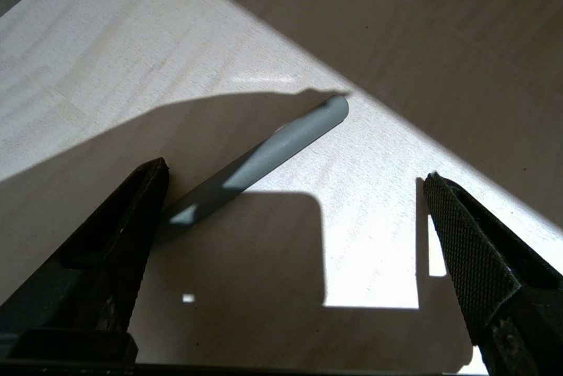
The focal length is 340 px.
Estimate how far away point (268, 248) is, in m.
0.130
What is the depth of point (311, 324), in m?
0.125
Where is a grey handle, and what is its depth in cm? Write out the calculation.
Position in the image: (268, 151)
Opposite edges: (241, 155), (258, 180)
Span in pixels = √((258 - 241)² + (180 - 155)²) = 30 px
Actual span ≈ 1.1 cm
Depth = focal length × actual span / span in pixels = 340 × 1.1 / 30 = 12.5 cm
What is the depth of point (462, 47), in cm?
14.6
